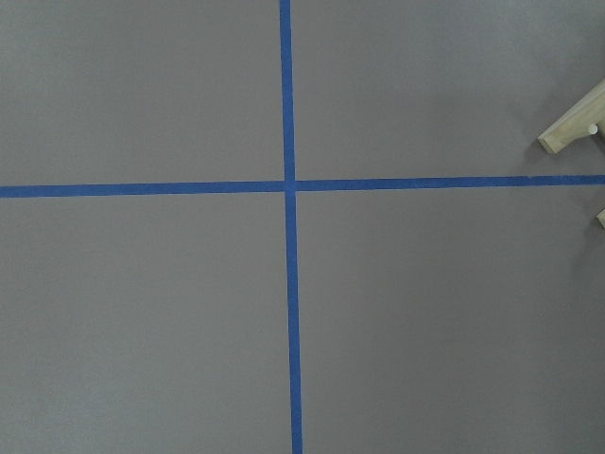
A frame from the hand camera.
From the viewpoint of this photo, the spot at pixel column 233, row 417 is 16 inches away.
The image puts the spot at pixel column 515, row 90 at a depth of 17 inches.
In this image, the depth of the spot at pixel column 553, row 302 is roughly 17 inches.
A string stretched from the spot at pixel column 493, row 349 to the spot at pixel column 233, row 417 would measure 10 inches.
